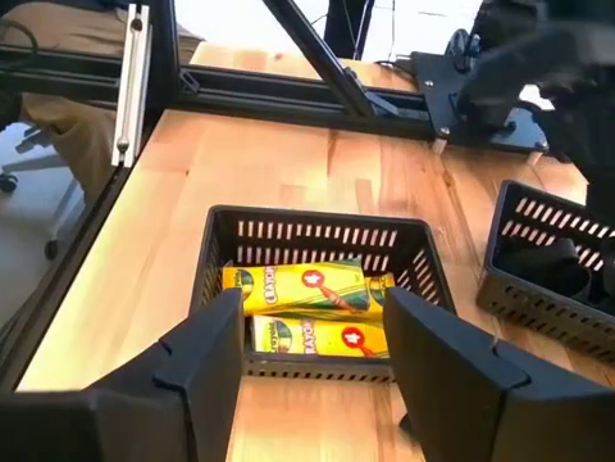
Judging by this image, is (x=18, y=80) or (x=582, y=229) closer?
(x=582, y=229)

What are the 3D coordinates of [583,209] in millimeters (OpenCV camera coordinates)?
(218, -17, 339)

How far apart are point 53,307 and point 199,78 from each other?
12.14 inches

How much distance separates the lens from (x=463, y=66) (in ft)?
1.848

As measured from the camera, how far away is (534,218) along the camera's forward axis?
355 millimetres

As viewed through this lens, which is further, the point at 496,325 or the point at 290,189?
the point at 290,189

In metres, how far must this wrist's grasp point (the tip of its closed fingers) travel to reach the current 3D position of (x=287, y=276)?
0.167

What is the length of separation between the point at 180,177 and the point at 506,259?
28.8 centimetres

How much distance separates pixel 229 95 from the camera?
464 millimetres

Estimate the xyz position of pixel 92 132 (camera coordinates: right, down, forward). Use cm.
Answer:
(-48.2, -22.0, 90.0)

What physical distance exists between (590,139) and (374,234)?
0.450ft

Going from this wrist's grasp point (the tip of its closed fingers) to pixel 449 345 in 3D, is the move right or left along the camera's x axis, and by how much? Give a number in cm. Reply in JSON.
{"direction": "right", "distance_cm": 2.1}

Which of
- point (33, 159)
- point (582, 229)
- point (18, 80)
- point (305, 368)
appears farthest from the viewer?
point (33, 159)

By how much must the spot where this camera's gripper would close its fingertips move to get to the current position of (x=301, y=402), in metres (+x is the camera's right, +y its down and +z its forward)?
(-0.008, 0.087, 0.146)

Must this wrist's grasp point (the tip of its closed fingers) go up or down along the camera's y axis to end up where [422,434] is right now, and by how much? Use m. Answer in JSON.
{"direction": "down", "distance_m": 0.023}

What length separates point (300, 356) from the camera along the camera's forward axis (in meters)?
0.238

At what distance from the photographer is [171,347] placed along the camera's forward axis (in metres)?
0.069

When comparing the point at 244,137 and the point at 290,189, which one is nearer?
the point at 290,189

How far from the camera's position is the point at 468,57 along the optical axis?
569 mm

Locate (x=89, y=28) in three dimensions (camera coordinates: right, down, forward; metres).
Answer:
(-0.507, -0.468, 0.925)

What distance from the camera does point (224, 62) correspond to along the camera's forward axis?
54.8 centimetres

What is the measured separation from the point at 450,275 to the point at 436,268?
0.077 m

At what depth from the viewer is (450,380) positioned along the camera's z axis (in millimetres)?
75

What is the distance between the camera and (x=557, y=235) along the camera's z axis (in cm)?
35.4

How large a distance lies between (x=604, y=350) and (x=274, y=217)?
0.797ft

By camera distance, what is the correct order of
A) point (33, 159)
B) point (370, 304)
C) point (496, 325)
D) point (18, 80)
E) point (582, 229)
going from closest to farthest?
point (370, 304) < point (496, 325) < point (582, 229) < point (18, 80) < point (33, 159)

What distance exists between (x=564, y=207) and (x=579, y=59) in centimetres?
19.7
